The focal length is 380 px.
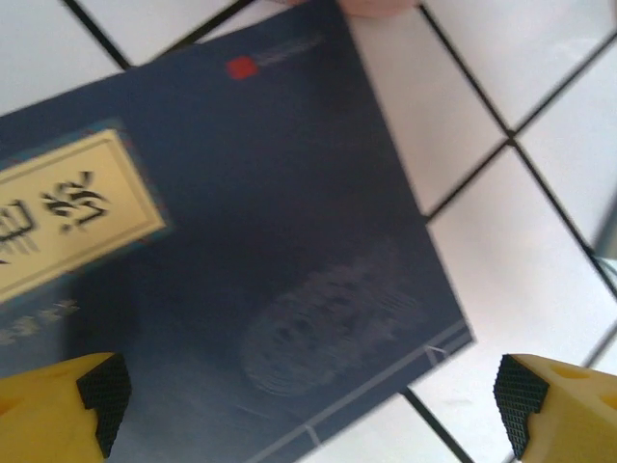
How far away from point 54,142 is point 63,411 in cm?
7.1

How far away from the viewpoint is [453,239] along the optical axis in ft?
0.483

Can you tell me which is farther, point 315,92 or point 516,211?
point 516,211

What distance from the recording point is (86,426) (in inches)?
3.07

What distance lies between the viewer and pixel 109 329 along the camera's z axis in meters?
0.106

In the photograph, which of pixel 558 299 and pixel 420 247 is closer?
pixel 420 247

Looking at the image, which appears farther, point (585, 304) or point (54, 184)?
point (585, 304)

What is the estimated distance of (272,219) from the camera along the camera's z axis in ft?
0.399

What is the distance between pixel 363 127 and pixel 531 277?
0.095m

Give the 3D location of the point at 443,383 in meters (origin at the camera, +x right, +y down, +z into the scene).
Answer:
(0.053, 0.058, 0.146)

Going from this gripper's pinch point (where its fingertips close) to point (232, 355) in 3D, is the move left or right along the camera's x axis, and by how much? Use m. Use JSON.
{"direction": "left", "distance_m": 0.024}

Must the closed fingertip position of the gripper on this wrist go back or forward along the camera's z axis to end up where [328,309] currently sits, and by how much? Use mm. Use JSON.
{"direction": "forward", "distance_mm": 32}

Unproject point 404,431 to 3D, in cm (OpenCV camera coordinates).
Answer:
(3.7, 7.4, 14.2)

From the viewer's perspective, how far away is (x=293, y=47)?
123 mm

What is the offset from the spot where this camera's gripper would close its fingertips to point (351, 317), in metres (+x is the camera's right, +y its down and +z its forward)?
(0.014, -0.006, 0.035)

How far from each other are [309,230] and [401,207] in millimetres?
34

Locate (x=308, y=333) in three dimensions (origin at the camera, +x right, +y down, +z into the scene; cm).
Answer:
(0.0, 3.2, 12.4)

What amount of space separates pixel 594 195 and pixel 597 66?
0.186 feet

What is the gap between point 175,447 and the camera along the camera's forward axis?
0.112 meters

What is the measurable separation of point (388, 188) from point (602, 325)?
0.121 metres

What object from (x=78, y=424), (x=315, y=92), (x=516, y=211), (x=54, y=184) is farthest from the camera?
(x=516, y=211)

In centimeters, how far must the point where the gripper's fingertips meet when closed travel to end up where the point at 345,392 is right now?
4.1

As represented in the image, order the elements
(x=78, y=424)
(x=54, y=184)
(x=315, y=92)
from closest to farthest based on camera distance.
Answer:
(x=78, y=424) → (x=54, y=184) → (x=315, y=92)

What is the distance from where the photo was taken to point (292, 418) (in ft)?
0.403

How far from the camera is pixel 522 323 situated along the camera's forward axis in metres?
0.156

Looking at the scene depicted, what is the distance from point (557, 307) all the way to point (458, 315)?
0.180 feet

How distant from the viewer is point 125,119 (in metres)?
0.108
